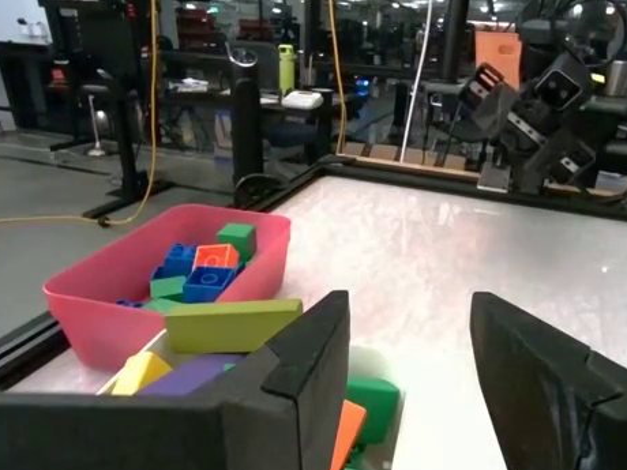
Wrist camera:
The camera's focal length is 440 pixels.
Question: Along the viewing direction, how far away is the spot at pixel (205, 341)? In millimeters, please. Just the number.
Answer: 248

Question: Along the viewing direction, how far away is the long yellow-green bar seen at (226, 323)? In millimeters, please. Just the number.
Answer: 241

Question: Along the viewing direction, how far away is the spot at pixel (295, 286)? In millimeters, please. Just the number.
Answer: 433

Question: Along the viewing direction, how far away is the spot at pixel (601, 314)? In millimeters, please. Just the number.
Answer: 381

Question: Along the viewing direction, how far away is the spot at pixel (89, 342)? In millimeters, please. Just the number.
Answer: 338

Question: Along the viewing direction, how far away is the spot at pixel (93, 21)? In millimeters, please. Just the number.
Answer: 2329

